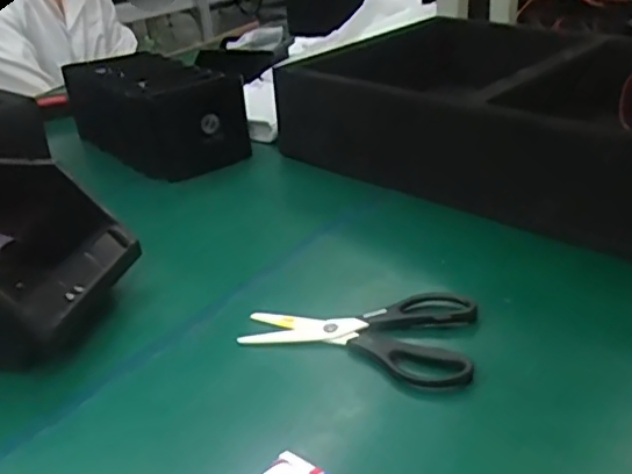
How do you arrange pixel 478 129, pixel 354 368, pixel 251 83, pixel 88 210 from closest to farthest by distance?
pixel 354 368
pixel 88 210
pixel 478 129
pixel 251 83

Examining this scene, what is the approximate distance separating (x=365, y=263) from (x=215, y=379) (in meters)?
0.199

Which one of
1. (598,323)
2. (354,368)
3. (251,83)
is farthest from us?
(251,83)

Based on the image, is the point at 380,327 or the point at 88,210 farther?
the point at 88,210

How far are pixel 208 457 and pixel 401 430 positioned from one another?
127 mm

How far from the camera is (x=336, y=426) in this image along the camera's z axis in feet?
1.468

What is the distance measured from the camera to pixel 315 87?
778 millimetres

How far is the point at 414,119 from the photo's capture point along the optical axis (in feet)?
2.311

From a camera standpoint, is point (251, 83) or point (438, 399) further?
point (251, 83)

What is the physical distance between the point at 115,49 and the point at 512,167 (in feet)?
3.474

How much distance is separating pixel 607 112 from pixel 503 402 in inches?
18.86

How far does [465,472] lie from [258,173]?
53.1 cm

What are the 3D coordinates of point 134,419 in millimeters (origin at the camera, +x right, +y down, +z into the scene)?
(-125, 126, 467)

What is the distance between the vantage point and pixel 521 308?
547mm

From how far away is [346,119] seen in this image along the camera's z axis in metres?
0.772

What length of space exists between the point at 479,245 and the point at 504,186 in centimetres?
10.4

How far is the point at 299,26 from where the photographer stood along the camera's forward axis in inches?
58.55

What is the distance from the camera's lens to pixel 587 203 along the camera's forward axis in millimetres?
669

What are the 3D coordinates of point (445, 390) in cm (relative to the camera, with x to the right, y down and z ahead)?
(9.2, 10.9, 46.8)

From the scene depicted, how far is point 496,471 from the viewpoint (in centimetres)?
40.6

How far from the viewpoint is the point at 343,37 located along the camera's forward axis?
1132 millimetres

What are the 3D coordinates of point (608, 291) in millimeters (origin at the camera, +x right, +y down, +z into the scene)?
(258, 48, 577)

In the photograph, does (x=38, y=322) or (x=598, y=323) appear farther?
(x=598, y=323)
